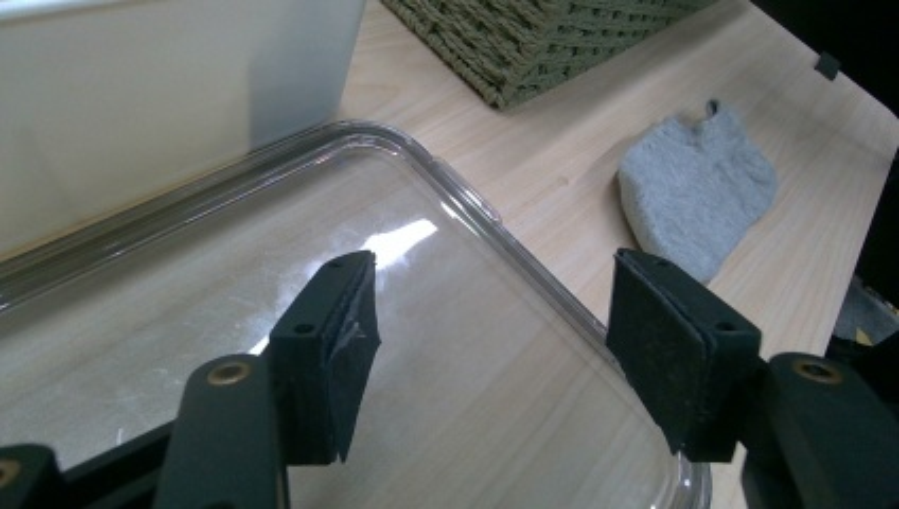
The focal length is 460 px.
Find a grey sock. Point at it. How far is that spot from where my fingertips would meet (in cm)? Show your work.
Where the fingertips would meet: pixel (489, 285), depth ≈ 11.4 cm
Grey sock: pixel (698, 179), depth ≈ 25.9 cm
Ahead = object depth - fingertip depth = 25.9 - 11.4 = 14.5 cm
Right of the fingertips ≈ 13.1 cm
Down from the fingertips ≈ -5.0 cm
Distance = √(ahead² + right² + down²) = √(14.5² + 13.1² + (-5.0)²) = 20.2 cm
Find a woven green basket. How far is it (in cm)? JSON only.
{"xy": [516, 45], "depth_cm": 21.4}
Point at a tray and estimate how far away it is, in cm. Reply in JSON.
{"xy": [507, 423], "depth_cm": 15.7}
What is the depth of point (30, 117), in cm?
10.5
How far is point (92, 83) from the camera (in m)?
0.108
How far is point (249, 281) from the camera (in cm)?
15.3
